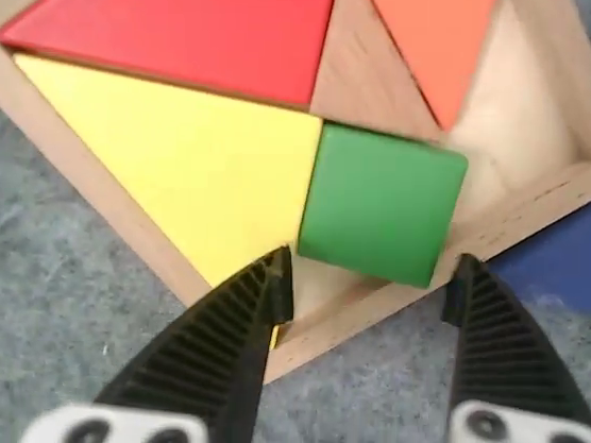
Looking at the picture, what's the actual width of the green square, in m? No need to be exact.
0.04 m
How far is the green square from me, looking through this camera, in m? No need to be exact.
0.12 m
